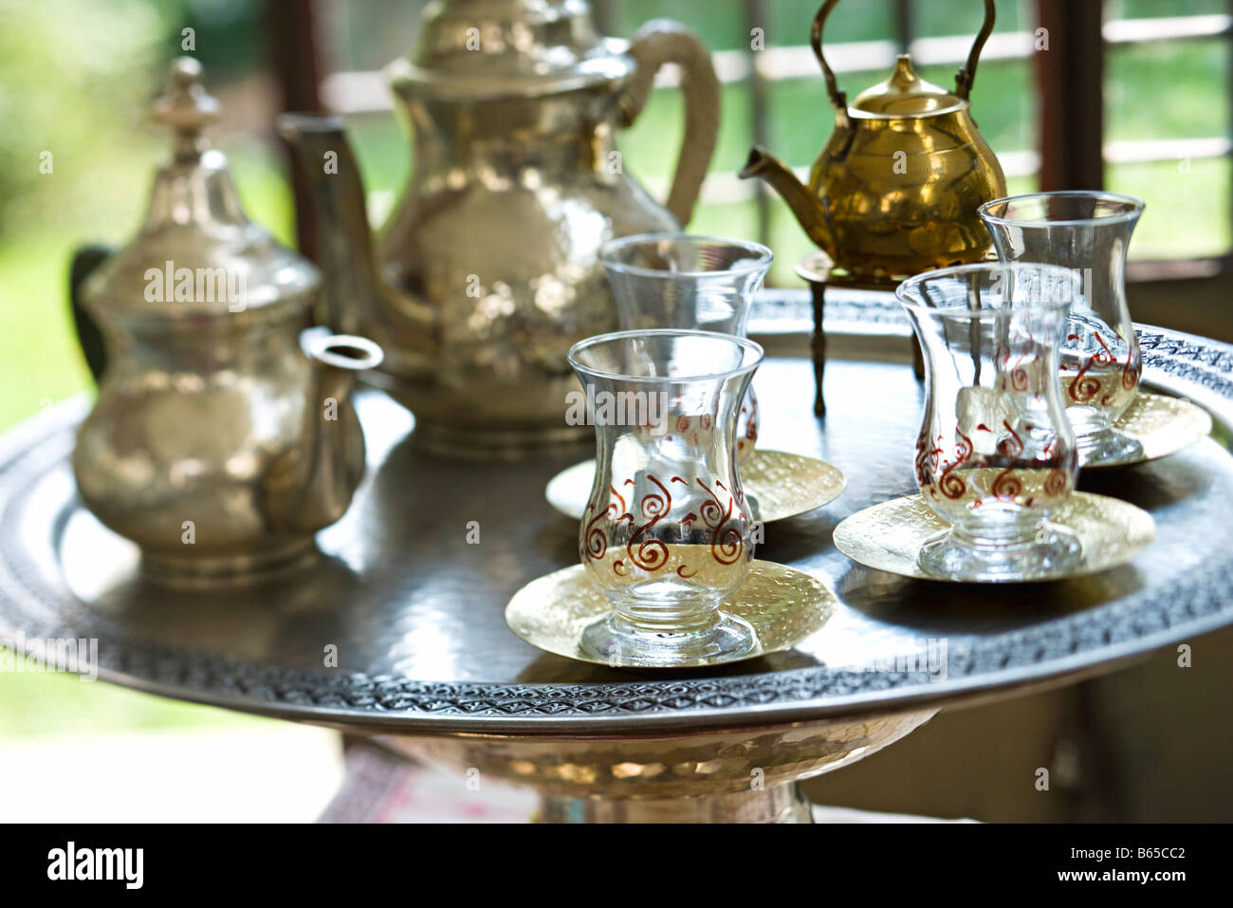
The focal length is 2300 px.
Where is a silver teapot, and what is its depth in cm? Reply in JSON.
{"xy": [213, 377], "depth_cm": 84.1}
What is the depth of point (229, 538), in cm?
82.6
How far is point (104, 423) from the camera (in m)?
0.844
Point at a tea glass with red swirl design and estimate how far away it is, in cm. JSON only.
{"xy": [665, 495], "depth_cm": 70.5}
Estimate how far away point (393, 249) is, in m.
0.943
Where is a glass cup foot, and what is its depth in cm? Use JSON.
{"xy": [669, 641], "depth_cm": 70.8}
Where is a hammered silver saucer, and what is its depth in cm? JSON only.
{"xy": [755, 602], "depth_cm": 73.0}
